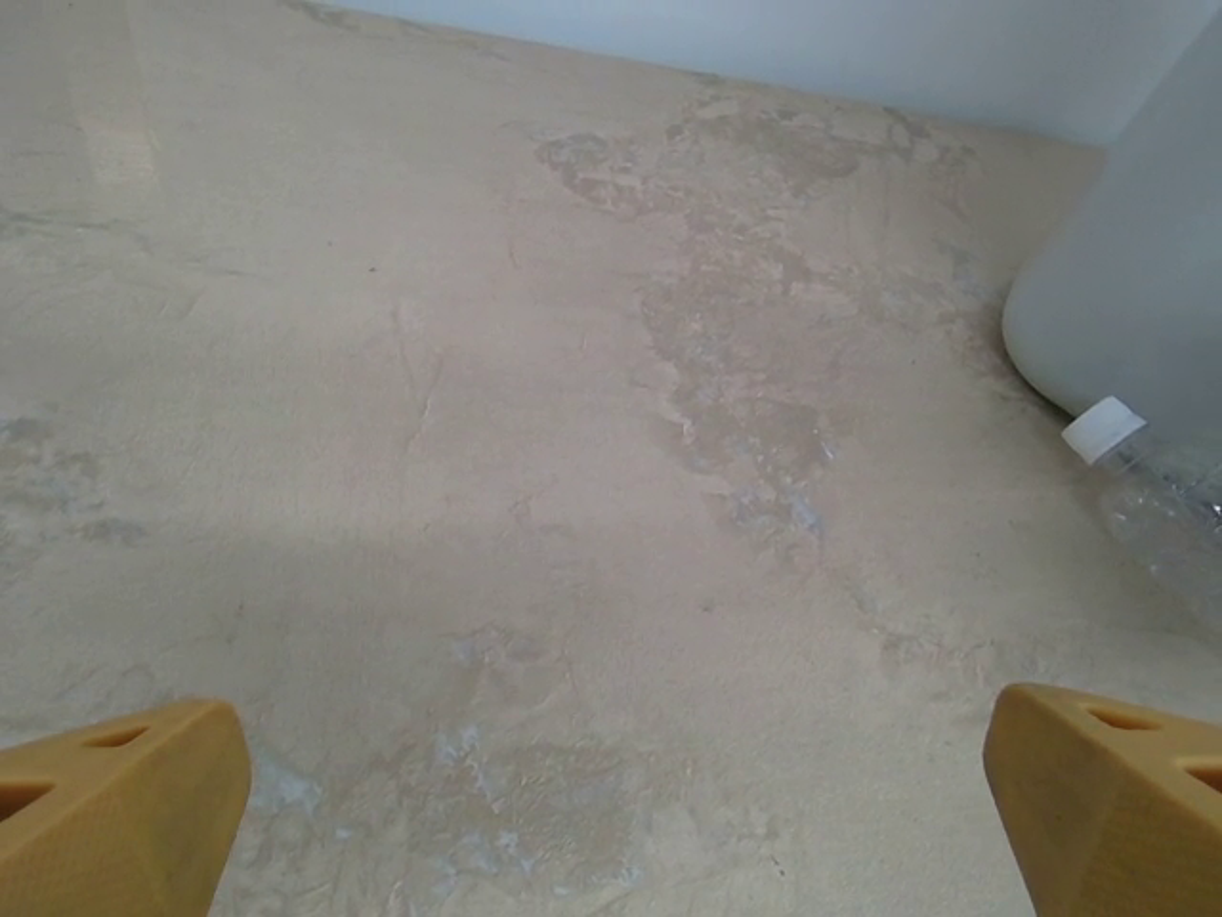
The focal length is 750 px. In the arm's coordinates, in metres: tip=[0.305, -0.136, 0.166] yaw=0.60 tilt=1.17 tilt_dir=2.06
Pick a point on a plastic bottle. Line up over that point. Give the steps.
Plastic bottle: pixel (1159, 488)
Going straight down, the gripper lands at: (463, 914)
Gap right in the picture ≈ 0.345 m
Gap up in the picture ≈ 0.211 m
Picture right, in the arm's axes = (cos(yaw), sin(yaw)) = (cos(0.60), sin(0.60)) = (0.825, 0.565)
Picture up, in the arm's axes = (-sin(yaw), cos(yaw)) = (-0.565, 0.825)
Move = gap right × picture right + gap up × picture up = 0.345 × (0.825, 0.565) + 0.211 × (-0.565, 0.825) = (0.165, 0.369) m
New position = tip + move = (0.305, -0.136) + (0.165, 0.369) = (0.470, 0.233) m
Length of the move = √(0.165² + 0.369²) = 0.404 m
Lined up to begin with (within 0.02 m)? 0.404 ≥ 0.02, so no
